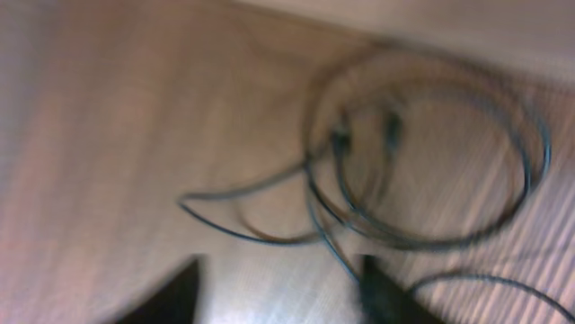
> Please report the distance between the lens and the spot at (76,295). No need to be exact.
~35 cm
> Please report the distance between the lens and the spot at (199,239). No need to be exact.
~29 cm
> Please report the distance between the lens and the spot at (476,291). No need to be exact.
~21 cm
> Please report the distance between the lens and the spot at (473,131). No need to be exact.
~21 cm
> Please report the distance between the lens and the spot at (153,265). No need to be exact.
~31 cm
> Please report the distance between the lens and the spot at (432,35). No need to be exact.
~22 cm
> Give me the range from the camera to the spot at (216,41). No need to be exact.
~29 cm
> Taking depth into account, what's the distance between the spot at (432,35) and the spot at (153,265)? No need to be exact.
~34 cm
